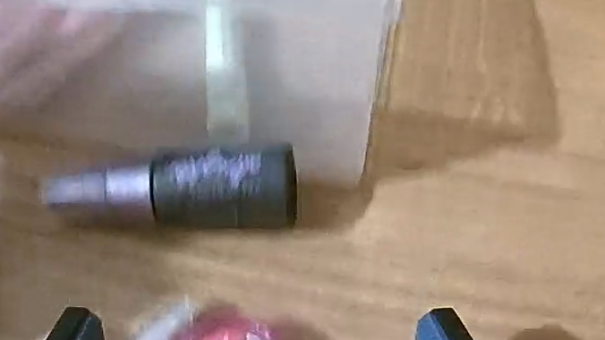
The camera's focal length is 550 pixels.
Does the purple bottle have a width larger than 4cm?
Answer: Nope
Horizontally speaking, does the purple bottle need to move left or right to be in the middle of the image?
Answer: Right
